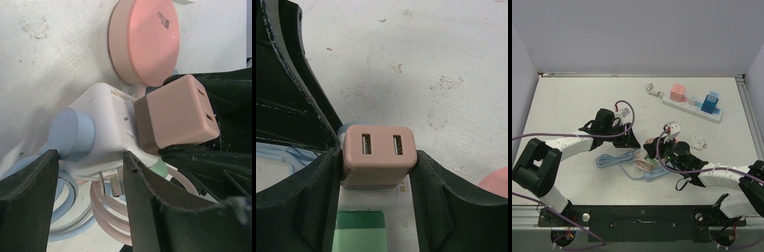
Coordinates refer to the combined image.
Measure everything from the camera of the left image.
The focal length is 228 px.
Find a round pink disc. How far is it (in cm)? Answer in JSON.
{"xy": [144, 39], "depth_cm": 23.0}
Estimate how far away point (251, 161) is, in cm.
13.3
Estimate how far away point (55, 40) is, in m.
0.194
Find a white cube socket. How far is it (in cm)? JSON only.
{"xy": [107, 131], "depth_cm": 14.5}
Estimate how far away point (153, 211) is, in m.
0.073
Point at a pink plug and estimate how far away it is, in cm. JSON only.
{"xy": [176, 113], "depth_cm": 13.8}
